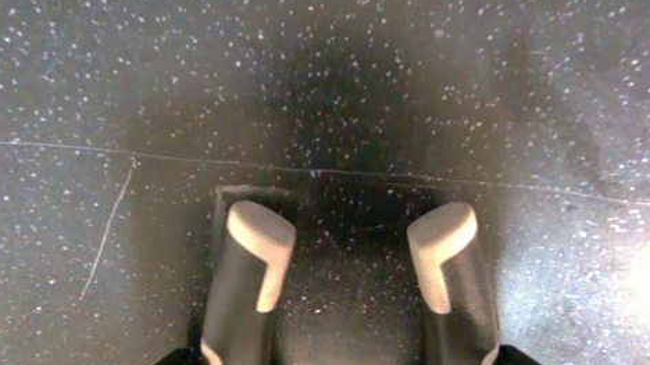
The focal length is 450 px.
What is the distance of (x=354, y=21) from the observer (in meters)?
0.085

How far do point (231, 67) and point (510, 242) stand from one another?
2.61 inches

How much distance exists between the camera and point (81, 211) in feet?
0.296

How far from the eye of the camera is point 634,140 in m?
0.090

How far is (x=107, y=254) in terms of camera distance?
92 mm

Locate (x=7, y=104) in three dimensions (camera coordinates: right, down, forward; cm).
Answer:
(-6.0, -1.5, 8.7)

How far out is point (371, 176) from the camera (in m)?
0.090

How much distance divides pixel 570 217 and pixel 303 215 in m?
0.055

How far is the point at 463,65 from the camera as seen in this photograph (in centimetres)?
8.7

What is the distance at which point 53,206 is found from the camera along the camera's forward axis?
0.296ft

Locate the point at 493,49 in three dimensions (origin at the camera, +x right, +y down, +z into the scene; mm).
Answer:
(32, -25, 86)

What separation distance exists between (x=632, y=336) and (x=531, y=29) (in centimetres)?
7.1

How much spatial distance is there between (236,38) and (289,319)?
5.8 centimetres

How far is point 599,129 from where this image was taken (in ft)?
0.293

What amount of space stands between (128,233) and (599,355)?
10.6cm

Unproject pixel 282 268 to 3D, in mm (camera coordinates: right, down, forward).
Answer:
(-8, 16, 82)

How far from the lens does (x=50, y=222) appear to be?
3.57 inches

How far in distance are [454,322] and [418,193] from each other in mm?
26
